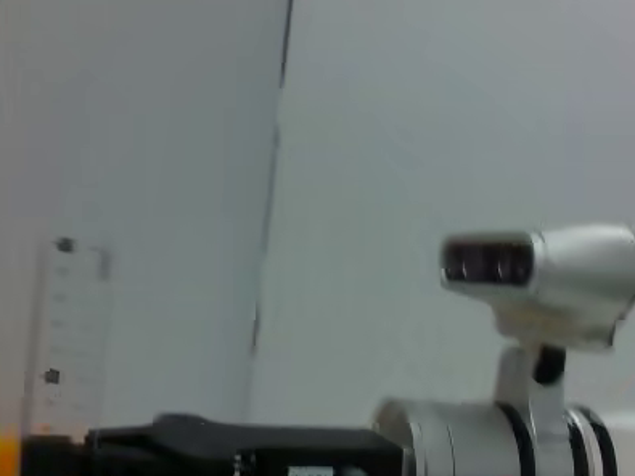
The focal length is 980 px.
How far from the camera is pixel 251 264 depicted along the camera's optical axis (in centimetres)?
89.8

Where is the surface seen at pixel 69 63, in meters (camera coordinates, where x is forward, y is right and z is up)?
(0.632, -0.160, 0.113)

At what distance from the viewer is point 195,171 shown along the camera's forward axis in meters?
0.788

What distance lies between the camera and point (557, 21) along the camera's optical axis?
0.839 metres

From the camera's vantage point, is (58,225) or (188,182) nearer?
(58,225)

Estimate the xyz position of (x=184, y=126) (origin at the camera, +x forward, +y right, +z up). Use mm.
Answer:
(765, -104, 87)

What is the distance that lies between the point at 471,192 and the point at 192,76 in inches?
10.27

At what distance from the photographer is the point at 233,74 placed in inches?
32.65

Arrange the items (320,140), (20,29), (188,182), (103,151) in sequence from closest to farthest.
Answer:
(20,29) < (103,151) < (188,182) < (320,140)

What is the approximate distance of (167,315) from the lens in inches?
30.52

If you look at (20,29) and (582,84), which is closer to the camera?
(20,29)

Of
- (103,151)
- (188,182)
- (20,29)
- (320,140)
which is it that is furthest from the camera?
(320,140)

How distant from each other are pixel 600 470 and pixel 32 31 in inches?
16.06

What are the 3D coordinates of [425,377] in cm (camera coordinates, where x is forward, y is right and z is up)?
(86.8, 9.5, -12.3)

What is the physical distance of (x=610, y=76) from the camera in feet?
2.699

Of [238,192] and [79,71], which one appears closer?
[79,71]

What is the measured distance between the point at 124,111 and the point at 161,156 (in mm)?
59

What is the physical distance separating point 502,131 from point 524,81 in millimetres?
44

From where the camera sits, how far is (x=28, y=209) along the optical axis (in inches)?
23.84

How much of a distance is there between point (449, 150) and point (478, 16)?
4.46 inches

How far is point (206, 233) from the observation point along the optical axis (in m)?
0.816

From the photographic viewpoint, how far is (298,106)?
909 millimetres

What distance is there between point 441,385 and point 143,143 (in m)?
0.342
